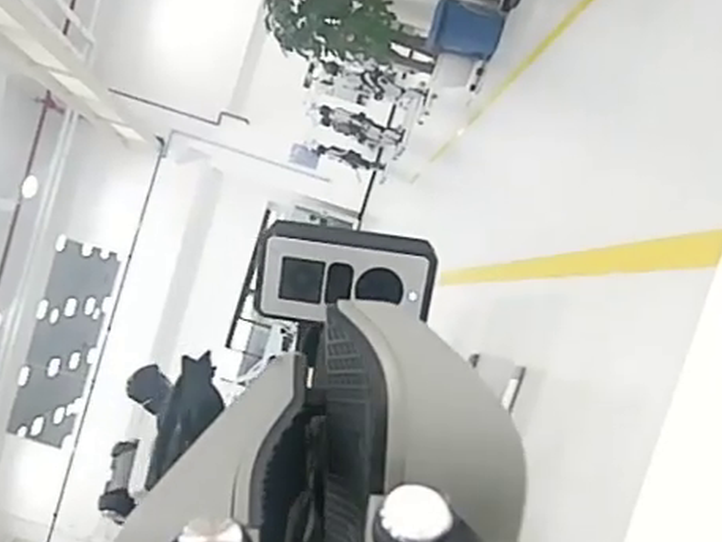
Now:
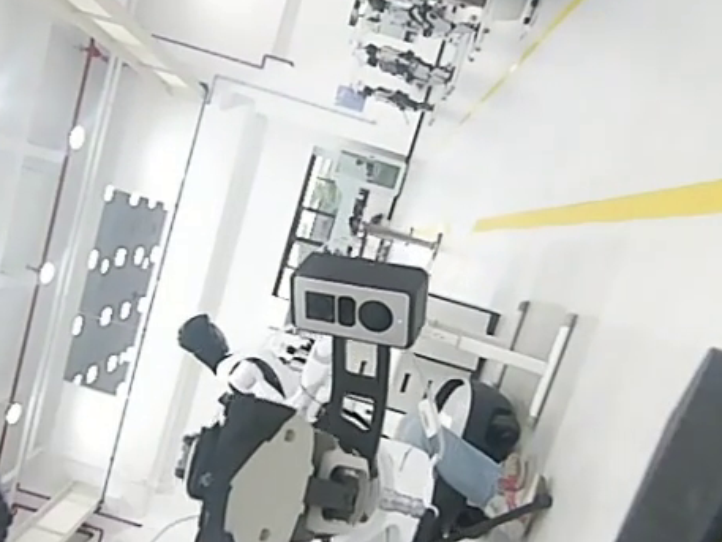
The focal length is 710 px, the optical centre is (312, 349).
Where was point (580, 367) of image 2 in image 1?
[530, 419]
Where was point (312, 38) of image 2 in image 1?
[267, 98]
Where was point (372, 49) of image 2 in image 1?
[325, 110]
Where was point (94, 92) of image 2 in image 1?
[48, 143]
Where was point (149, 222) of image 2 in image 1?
[101, 272]
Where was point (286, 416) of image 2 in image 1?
moved
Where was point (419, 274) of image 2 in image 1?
moved
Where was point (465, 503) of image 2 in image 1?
out of view
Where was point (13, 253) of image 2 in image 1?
out of view
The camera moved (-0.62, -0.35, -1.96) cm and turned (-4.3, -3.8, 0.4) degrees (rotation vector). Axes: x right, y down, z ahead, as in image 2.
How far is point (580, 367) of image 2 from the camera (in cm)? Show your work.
In image 1: (530, 419)
Lens distortion: small
Without the rotation = (530, 419) rotated by (4.3, 3.8, -0.4) degrees = (582, 365)
Parallax in x = 582 - 580 = 2 px, too small to triangulate
Estimated depth ~ 261.6 cm
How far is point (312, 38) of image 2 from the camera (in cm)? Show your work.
In image 1: (267, 98)
Lens distortion: small
Without the rotation = (267, 98) rotated by (4.3, 3.8, -0.4) degrees = (312, 37)
Parallax in y = 37 - 38 = -1 px, too small to triangulate
Estimated depth ~ 748.8 cm
